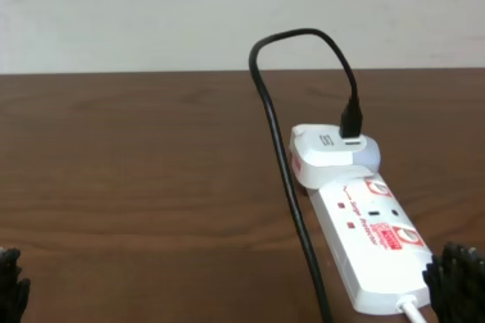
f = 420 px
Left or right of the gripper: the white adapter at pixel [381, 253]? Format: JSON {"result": "right"}
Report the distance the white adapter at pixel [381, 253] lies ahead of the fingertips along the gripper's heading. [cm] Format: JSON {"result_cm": 15.3}
